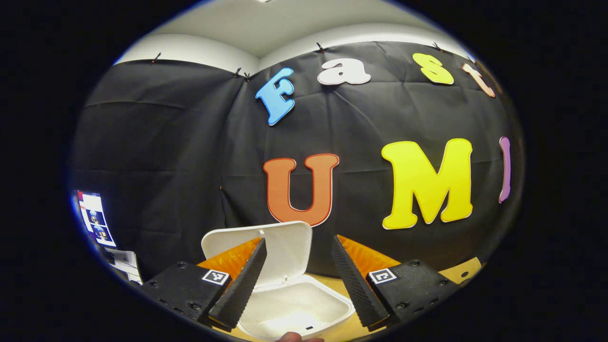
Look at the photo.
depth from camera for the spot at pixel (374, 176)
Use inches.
The spot at pixel (374, 176) sits about 16.7 in away.
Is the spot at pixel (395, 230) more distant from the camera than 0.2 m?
yes
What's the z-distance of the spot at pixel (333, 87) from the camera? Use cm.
51.4 cm from the camera.
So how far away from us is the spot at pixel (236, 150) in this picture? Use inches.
The spot at pixel (236, 150) sits about 26.6 in away.
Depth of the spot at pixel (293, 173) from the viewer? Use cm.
Maybe 56.1 cm.
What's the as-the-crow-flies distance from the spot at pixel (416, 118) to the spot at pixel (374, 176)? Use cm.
It's about 27.5 cm.
